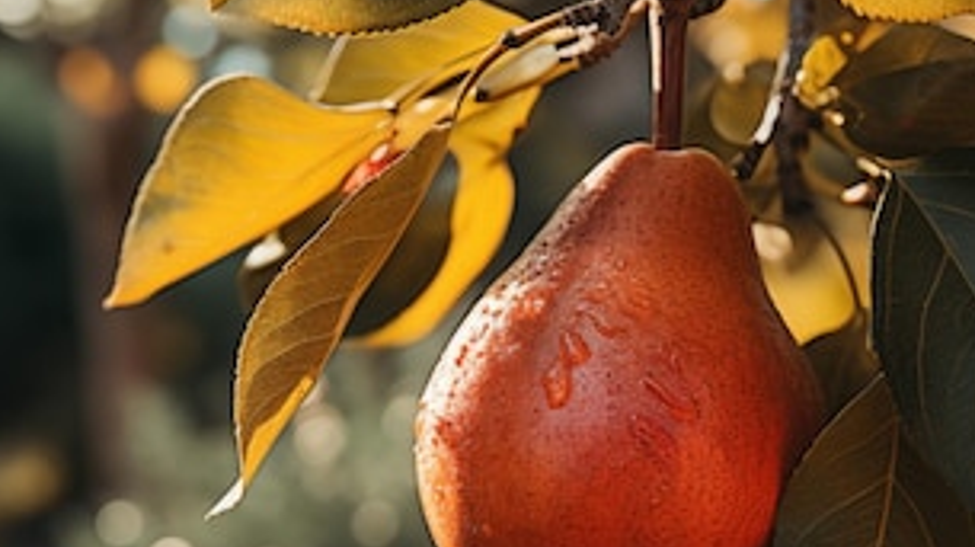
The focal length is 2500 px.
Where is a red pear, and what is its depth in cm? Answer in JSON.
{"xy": [621, 420], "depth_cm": 44.9}
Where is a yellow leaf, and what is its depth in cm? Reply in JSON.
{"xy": [321, 302], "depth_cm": 45.7}
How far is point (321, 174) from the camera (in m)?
0.513
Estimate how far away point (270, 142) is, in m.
0.506
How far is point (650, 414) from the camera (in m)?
0.450
